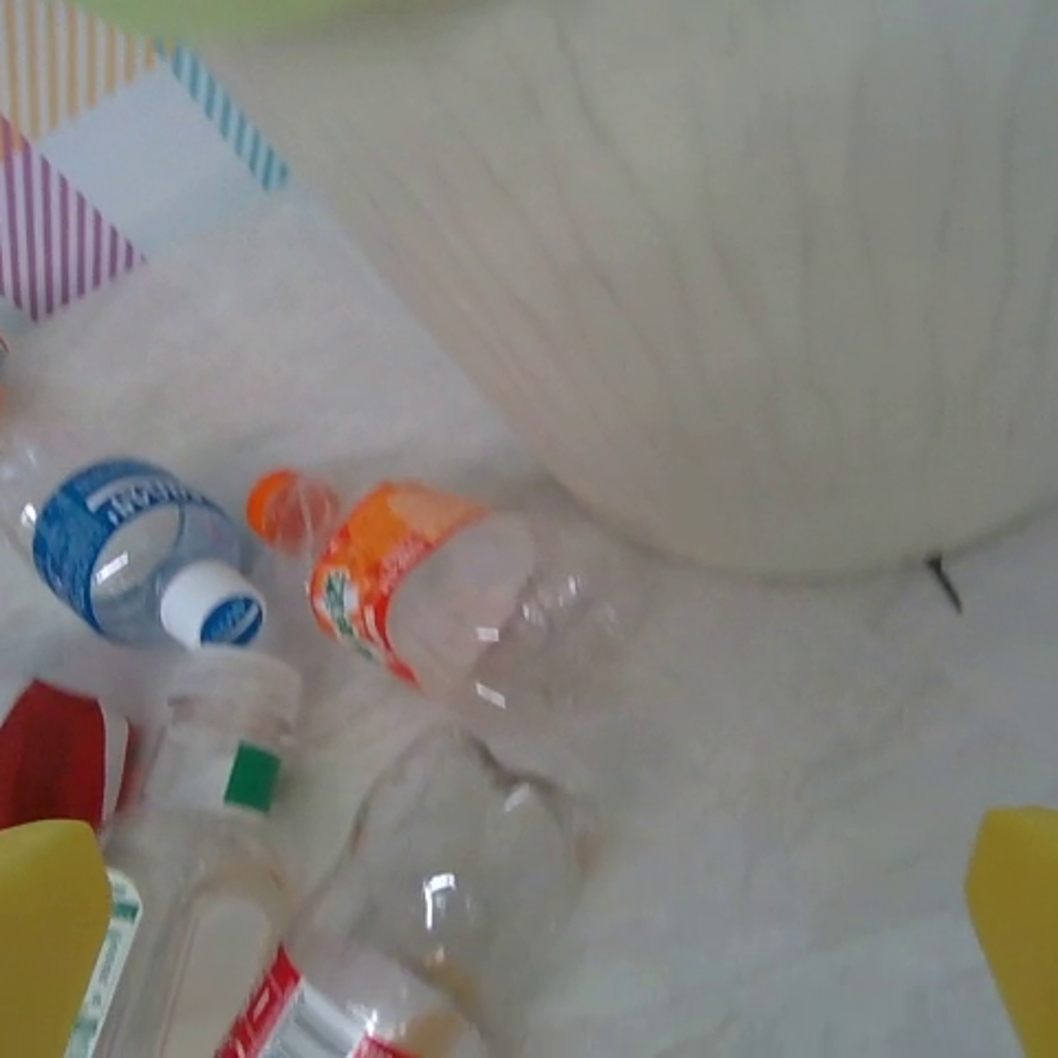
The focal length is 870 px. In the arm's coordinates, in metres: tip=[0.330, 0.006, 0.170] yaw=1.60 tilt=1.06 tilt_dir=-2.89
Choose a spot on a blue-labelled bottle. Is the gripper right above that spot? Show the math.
Blue-labelled bottle: pixel (124, 541)
Going straight down, the gripper lands at: (760, 981)
Gap right in the image ≈ -0.190 m
Gap up in the image ≈ 0.140 m
Image right, in the arm's axes = (cos(yaw), sin(yaw)) = (cos(1.60), sin(1.60)) = (-0.029, 1.000)
Image up, in the arm's axes = (-sin(yaw), cos(yaw)) = (-1.000, -0.029)
Move = gap right · image right + gap up · image up = -0.190 · (-0.029, 1.000) + 0.140 · (-1.000, -0.029) = (-0.134, -0.194) m
Target = tip + move = (0.330, 0.006) + (-0.134, -0.194) = (0.196, -0.188) m
Distance to move = √((-0.134)² + (-0.194)²) = 0.236 m
Lined up (within 0.02 m)? 0.236 ≥ 0.02, so no
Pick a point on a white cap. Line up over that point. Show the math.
White cap: pixel (212, 607)
Going straight down, the gripper lands at: (760, 981)
Gap right in the image ≈ -0.159 m
Gap up in the image ≈ 0.116 m
Image right, in the arm's axes = (cos(yaw), sin(yaw)) = (cos(1.60), sin(1.60)) = (-0.029, 1.000)
Image up, in the arm's axes = (-sin(yaw), cos(yaw)) = (-1.000, -0.029)
Move = gap right · image right + gap up · image up = -0.159 · (-0.029, 1.000) + 0.116 · (-1.000, -0.029) = (-0.111, -0.162) m
Target = tip + move = (0.330, 0.006) + (-0.111, -0.162) = (0.219, -0.156) m
Distance to move = √((-0.111)² + (-0.162)²) = 0.196 m
Lined up before moving (within 0.02 m)? 0.196 ≥ 0.02, so no
